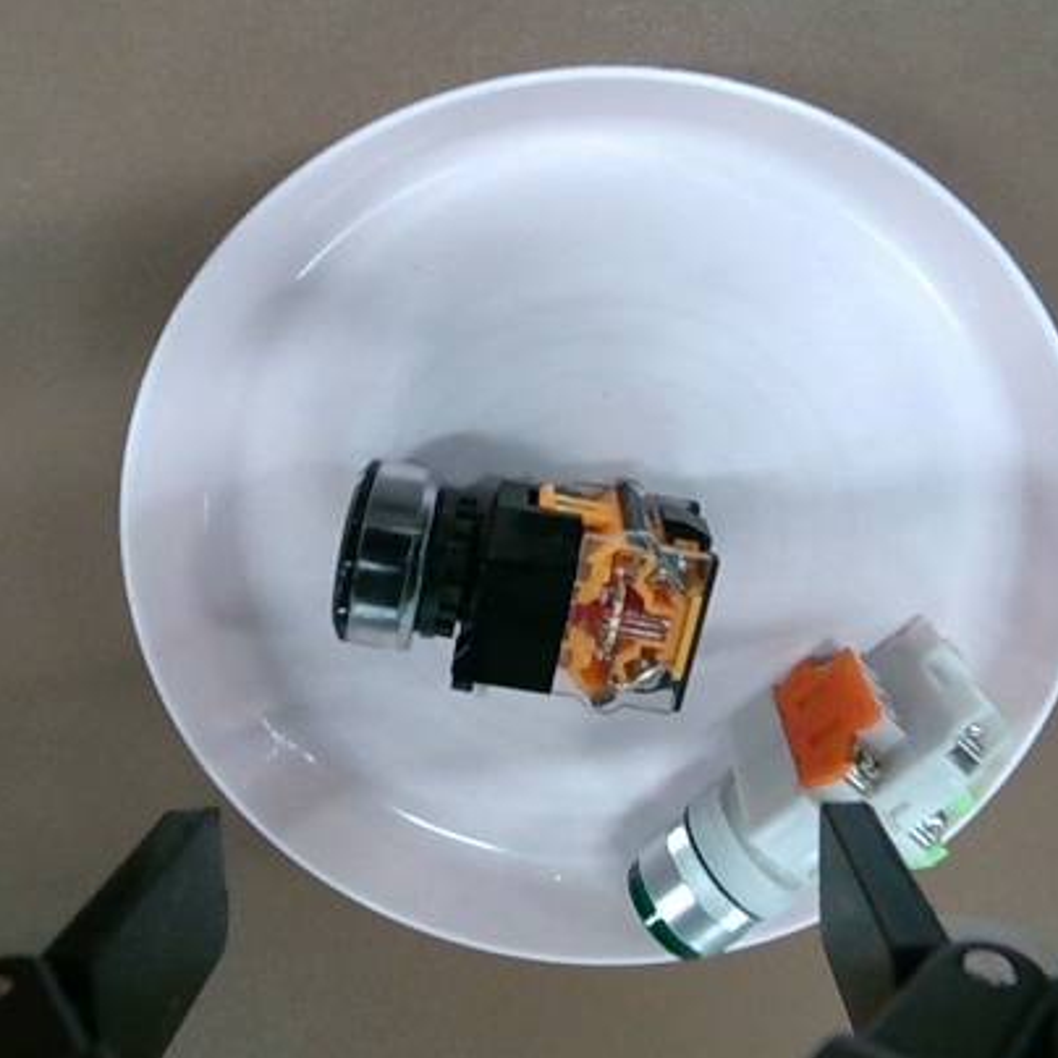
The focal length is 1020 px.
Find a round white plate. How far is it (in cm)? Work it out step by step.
Pixel: (676, 281)
Edge pixels: (184, 736), (1006, 254)
Size in the image = sqrt((1006 - 184)^2 + (736 - 254)^2) = 953 px
True size ≈ 18.1 cm
Distance = focal length * true size / size in the image = 1020 * 18.1 / 953 = 19.4 cm
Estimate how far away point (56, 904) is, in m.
0.24
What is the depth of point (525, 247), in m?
0.19
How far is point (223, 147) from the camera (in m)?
0.18
